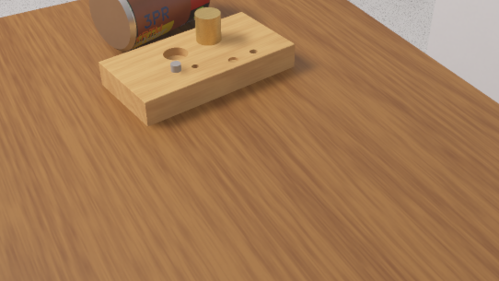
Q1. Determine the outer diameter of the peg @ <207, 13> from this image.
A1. 2.5 cm

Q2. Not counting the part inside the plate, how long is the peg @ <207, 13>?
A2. 2.8 cm

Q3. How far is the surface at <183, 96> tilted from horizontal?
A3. 90 degrees

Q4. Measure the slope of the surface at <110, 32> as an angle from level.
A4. 90 degrees

